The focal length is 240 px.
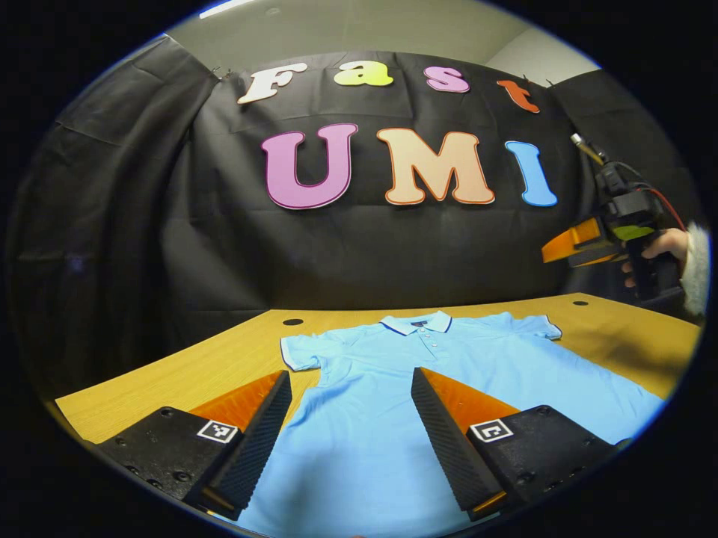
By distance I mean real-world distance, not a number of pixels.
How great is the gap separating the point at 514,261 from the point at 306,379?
2.178 feet

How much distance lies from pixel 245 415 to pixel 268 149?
0.804 meters

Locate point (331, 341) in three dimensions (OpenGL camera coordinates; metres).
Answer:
(-0.050, -0.154, -0.424)

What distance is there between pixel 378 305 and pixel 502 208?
0.498 m

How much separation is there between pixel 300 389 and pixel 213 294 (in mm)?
607

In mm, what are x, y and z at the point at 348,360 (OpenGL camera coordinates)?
(-16, -156, -334)

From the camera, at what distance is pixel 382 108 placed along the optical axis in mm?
611

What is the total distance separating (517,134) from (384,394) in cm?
93.4

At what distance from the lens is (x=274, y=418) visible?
0.093m

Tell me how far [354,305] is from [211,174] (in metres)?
0.714

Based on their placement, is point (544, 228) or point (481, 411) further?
point (544, 228)

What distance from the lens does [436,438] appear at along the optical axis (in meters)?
0.080

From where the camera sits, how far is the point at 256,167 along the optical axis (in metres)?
0.663

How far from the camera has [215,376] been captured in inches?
10.36

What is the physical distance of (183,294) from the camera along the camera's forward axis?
26.67 inches

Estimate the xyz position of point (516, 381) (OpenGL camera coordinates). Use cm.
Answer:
(18.7, -14.8, -20.7)

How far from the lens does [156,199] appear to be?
60.8 centimetres

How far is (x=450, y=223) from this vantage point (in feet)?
2.042

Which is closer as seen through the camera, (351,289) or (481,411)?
(481,411)

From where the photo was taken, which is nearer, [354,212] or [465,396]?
[465,396]

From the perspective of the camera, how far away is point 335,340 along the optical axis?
0.432 meters
